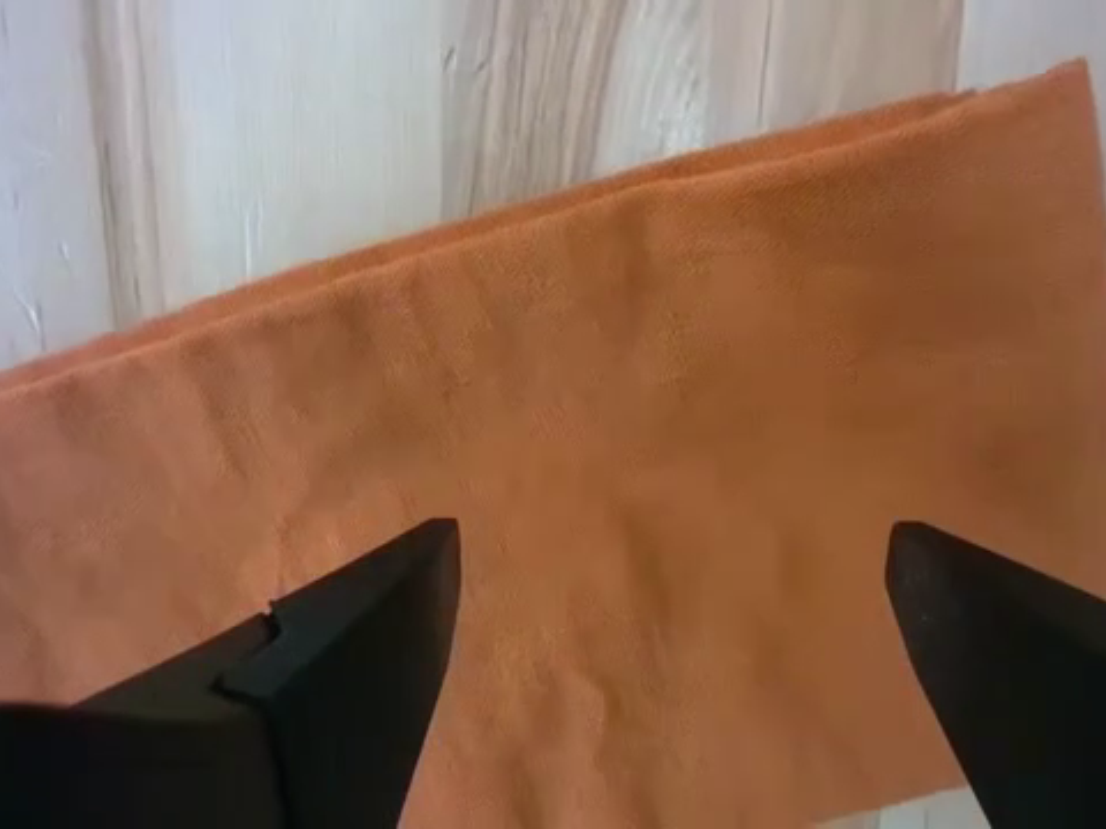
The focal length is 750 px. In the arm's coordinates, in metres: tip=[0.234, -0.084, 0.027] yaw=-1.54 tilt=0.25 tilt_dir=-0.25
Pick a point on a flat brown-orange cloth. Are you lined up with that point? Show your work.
Flat brown-orange cloth: at (627, 461)
Where the gripper would land: (660, 518)
Error right in the image ~ -0.006 m
Error up in the image ~ 0.010 m
Image right, in the arm's axes = (cos(yaw), sin(yaw)) = (cos(-1.54), sin(-1.54)) = (0.031, -1.000)
Image up, in the arm's axes = (-sin(yaw), cos(yaw)) = (1.000, 0.031)
Move = error right * image right + error up * image up = -0.006 * (0.031, -1.000) + 0.010 * (1.000, 0.031) = (0.010, 0.006) m
Goal = tip + move = (0.234, -0.084) + (0.010, 0.006) = (0.244, -0.078) m
Distance to move = sqrt(0.010**2 + 0.006**2) = 0.012 m
Lined up (within 0.02 m)? 0.012 < 0.02, so yes
